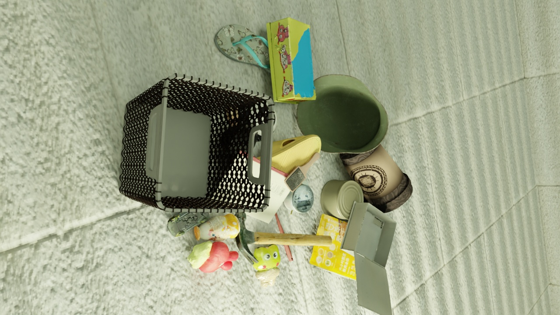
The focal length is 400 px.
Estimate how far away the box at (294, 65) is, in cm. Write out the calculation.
Opposite edges: (286, 17), (294, 101)
Real size ~ 23.7 cm
Apparent size = sqrt((294 - 286)**2 + (101 - 17)**2) = 84 px
Distance from the camera = focal length * real size / apparent size = 400 * 23.7 / 84 = 112.9 cm
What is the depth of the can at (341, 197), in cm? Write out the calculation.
Opposite edges: (320, 199), (363, 199)
Real size ~ 13.9 cm
Apparent size = 363 - 320 = 43 px
Distance from the camera = focal length * real size / apparent size = 400 * 13.9 / 43 = 129.3 cm
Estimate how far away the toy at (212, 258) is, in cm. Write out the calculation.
Opposite edges: (187, 257), (238, 257)
Real size ~ 12.5 cm
Apparent size = 238 - 187 = 51 px
Distance from the camera = focal length * real size / apparent size = 400 * 12.5 / 51 = 98.0 cm
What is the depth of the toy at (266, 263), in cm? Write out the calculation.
Opposite edges: (266, 246), (266, 286)
Real size ~ 11.0 cm
Apparent size = 286 - 246 = 40 px
Distance from the camera = focal length * real size / apparent size = 400 * 11.0 / 40 = 110.0 cm
